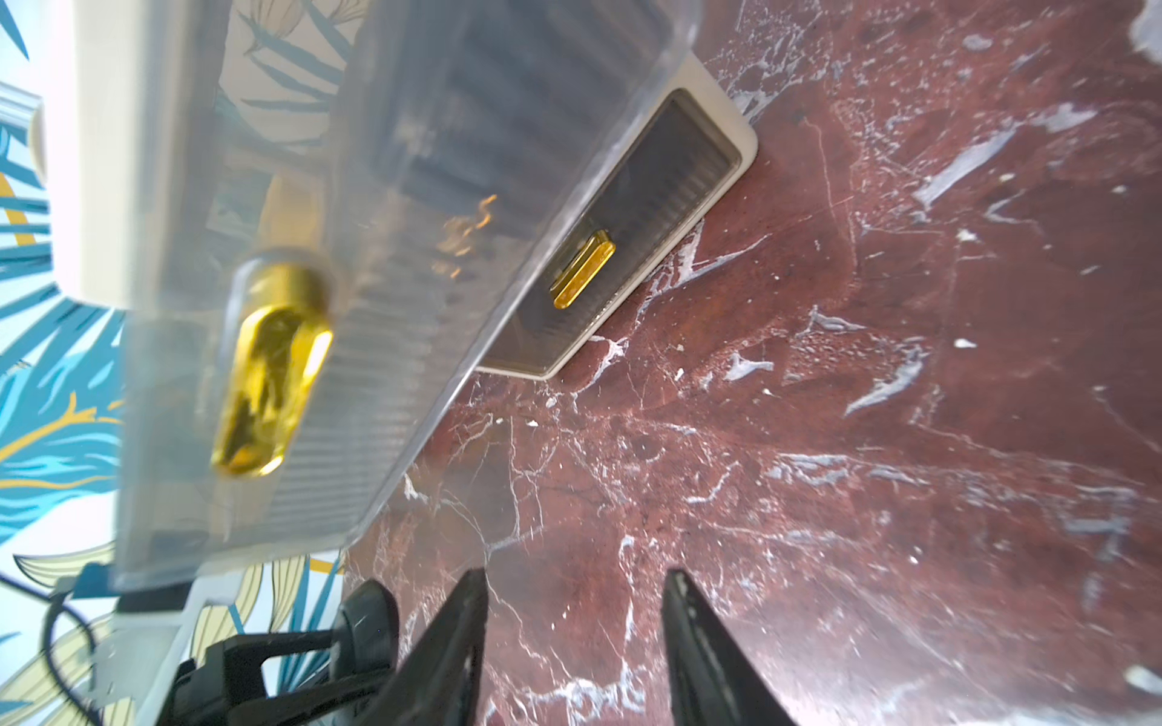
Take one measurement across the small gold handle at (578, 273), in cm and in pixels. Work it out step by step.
True size ≈ 4.8 cm
Opposite edges: (554, 303), (608, 237)
Apparent size = √((608 - 554)² + (303 - 237)²) = 85 px
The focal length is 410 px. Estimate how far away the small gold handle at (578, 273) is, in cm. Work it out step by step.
Depth = focal length × true size / apparent size = 410 × 4.8 / 85 = 23.2 cm
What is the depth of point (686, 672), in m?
0.078
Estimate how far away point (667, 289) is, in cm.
26.1
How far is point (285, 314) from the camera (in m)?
0.069
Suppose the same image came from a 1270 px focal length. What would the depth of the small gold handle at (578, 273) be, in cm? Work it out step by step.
Depth = focal length × true size / apparent size = 1270 × 4.8 / 85 = 71.7 cm
